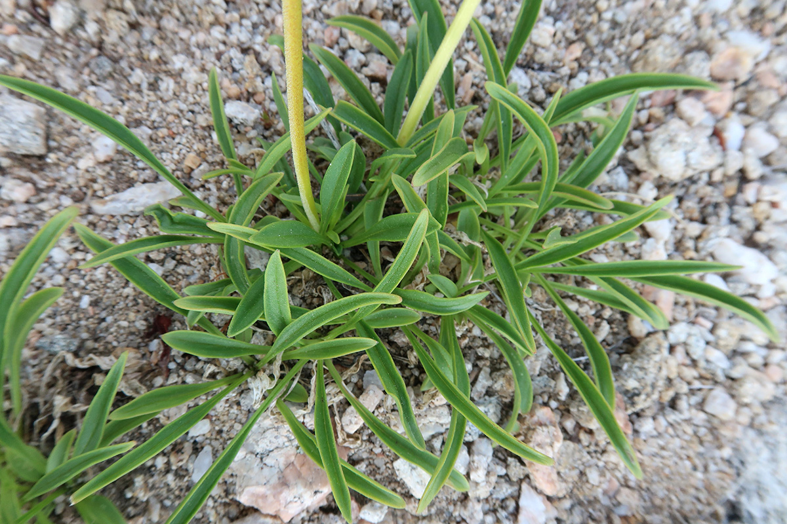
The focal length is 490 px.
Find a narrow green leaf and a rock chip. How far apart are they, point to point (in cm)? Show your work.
Narrow green leaf: at (639, 268), depth ≈ 14.3 cm
Rock chip: at (134, 199), depth ≈ 15.7 cm
Difference in the image plane ≈ 15.5 cm
Depth difference = 15.7 - 14.3 = 1.4 cm
Distance = √(difference in the image plane² + depth difference²) = √(15.5² + 1.4²) = 15.6 cm
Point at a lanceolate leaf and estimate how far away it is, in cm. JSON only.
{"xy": [153, 445], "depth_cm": 13.0}
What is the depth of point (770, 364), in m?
0.179
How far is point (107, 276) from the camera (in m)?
0.153
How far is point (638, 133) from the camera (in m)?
0.195
